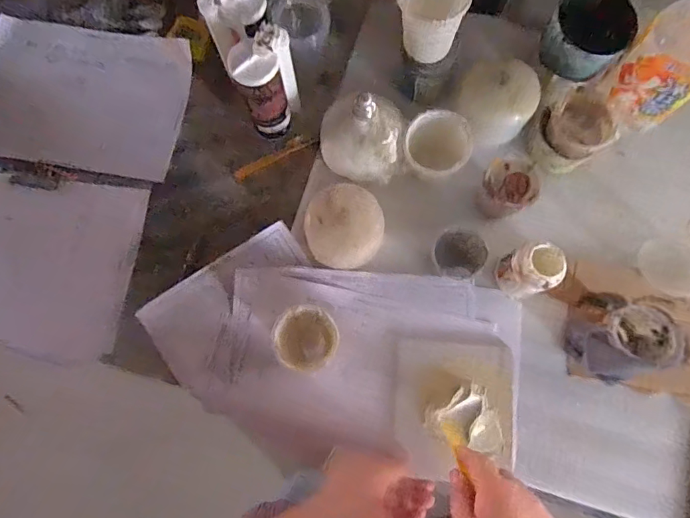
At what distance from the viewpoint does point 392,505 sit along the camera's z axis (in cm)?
51.4

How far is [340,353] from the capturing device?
564 millimetres

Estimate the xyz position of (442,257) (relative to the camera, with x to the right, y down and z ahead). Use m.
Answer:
(0.115, -0.004, 0.547)

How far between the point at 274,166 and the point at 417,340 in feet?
0.969

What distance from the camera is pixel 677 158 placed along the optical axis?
607 millimetres

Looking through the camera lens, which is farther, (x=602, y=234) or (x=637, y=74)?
(x=602, y=234)

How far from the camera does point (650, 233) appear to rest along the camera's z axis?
58.4cm

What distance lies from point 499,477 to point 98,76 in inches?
27.41

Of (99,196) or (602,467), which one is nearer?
(602,467)

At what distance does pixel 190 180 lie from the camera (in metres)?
0.620

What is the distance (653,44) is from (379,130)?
0.312 meters

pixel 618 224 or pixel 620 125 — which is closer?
pixel 620 125

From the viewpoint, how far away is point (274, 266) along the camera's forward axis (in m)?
0.570

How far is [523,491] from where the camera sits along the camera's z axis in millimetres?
430

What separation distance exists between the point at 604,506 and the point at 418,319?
11.19 inches

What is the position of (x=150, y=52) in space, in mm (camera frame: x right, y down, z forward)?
(-276, -294, 635)

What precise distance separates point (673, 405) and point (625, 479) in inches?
3.99

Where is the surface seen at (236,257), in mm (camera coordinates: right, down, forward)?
(-135, -4, 574)

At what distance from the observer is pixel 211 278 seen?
1.882 ft

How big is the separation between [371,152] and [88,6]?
1.575ft

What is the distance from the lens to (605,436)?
54.9 centimetres
